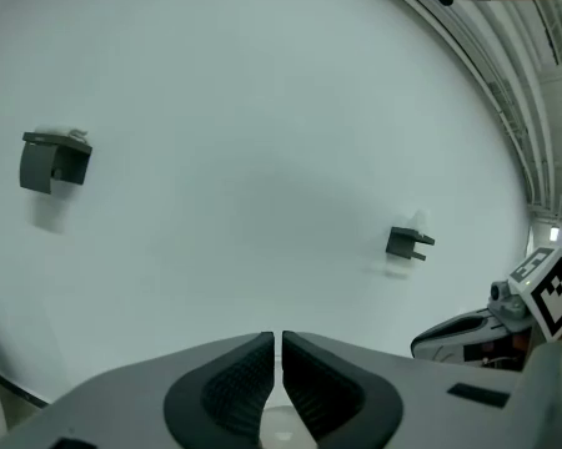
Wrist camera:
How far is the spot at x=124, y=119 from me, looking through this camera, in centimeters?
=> 36.8
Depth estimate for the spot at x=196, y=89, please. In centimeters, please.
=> 41.8
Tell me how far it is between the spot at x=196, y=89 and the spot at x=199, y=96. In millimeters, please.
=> 25
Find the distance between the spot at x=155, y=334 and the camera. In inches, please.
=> 16.6
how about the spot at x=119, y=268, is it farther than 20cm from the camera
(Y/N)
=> Y
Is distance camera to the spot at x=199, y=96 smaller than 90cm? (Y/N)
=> Y
